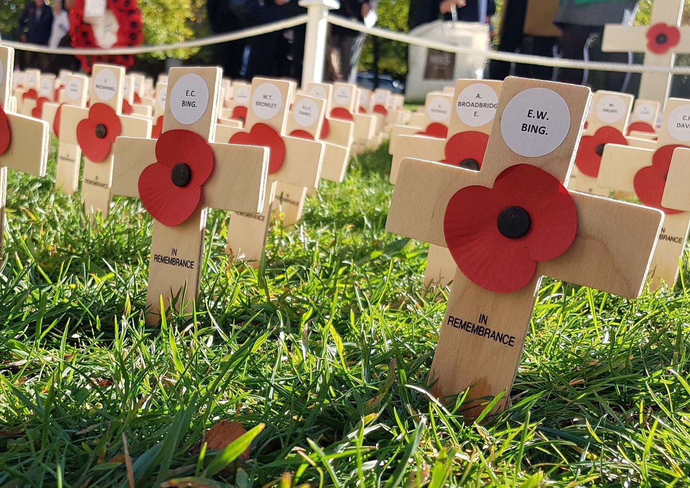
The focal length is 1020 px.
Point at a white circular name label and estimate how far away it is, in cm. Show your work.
Pixel: (535, 122)
Edges: (509, 147), (562, 96)
Size in pixels = √((562 − 509)² + (147 − 96)²) = 74 px
True size ≈ 2.7 cm
Depth = focal length × true size / size in pixels = 1020 × 2.7 / 74 = 37.2 cm
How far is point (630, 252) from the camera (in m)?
0.36
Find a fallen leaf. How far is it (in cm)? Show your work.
Pixel: (225, 436)
Edges: (206, 432), (250, 448)
Size in pixels = √((250 − 206)² + (448 − 432)²) = 47 px
True size ≈ 1.6 cm
Depth = focal length × true size / size in pixels = 1020 × 1.6 / 47 = 34.7 cm
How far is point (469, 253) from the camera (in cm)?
39.2
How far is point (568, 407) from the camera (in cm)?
40.7
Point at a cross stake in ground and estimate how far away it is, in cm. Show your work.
Pixel: (516, 234)
Edges: (469, 413), (566, 85)
Size in pixels = √((566 − 469)² + (413 − 85)²) = 342 px
True size ≈ 12.9 cm
Depth = focal length × true size / size in pixels = 1020 × 12.9 / 342 = 38.5 cm
